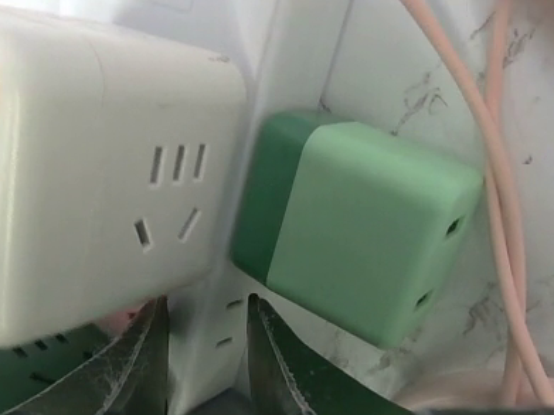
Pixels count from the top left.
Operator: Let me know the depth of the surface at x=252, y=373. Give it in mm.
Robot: 127
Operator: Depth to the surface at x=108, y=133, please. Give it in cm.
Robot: 9
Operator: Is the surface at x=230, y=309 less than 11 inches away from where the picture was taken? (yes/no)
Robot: yes
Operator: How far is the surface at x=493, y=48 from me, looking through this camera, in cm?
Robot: 12
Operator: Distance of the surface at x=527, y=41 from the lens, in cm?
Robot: 12
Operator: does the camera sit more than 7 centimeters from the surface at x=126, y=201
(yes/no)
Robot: yes
